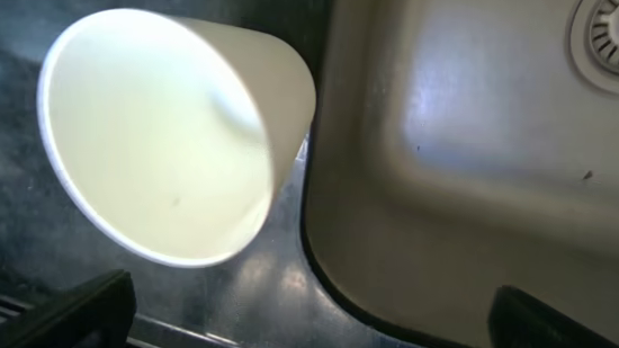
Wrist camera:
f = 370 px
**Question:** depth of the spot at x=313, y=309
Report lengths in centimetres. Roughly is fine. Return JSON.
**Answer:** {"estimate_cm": 24}

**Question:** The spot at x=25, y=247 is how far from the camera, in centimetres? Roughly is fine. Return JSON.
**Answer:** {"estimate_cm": 28}

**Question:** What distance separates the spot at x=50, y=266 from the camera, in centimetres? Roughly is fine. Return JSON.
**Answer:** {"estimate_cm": 29}

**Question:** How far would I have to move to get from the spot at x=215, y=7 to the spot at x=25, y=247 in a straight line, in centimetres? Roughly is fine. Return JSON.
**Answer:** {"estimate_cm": 25}

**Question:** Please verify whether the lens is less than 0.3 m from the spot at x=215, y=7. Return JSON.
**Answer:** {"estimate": true}

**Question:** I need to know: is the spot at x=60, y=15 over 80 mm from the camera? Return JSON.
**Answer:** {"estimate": true}

